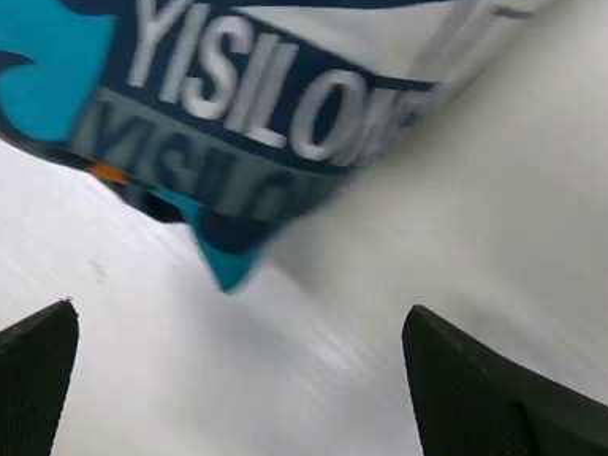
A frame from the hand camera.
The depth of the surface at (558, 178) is 184 mm.
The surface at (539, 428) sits 80 mm from the camera.
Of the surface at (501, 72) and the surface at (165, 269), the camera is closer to the surface at (501, 72).
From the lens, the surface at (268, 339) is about 211 mm away.
